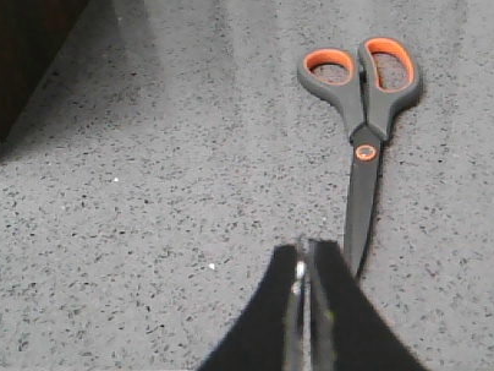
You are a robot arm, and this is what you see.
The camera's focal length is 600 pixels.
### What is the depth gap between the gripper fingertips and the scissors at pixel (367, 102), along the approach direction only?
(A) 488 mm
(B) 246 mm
B

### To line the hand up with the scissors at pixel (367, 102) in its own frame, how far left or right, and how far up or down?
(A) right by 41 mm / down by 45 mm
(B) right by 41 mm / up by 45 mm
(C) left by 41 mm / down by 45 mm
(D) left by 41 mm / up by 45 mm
A

